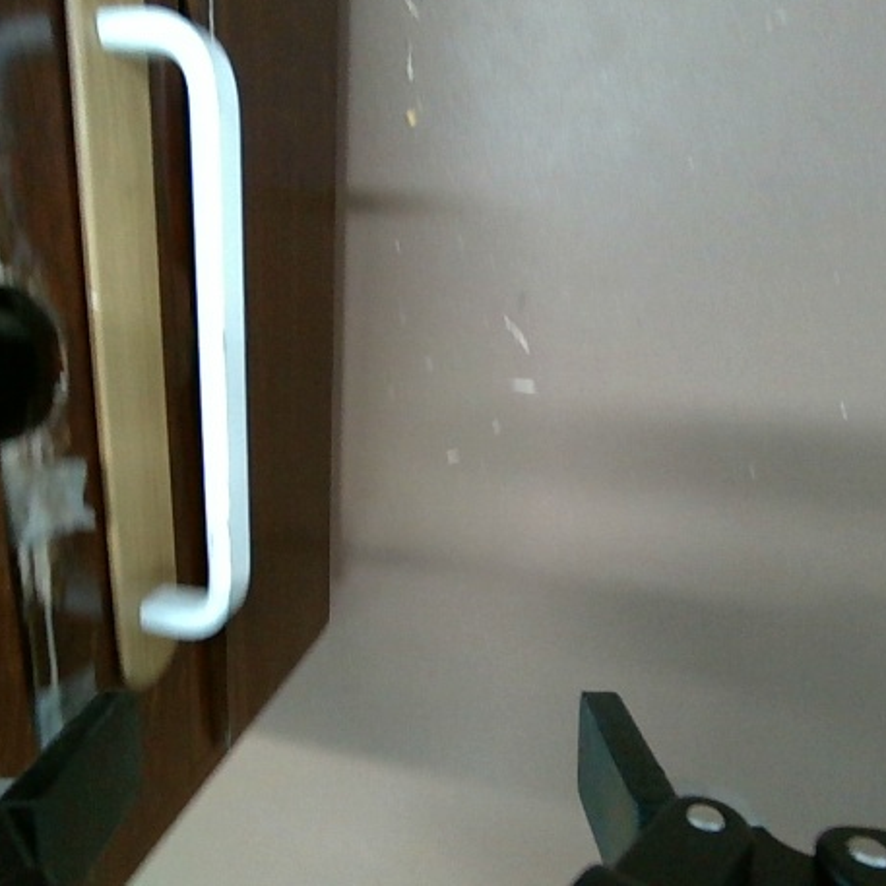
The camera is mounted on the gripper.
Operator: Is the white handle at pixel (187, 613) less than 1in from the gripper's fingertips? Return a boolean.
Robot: false
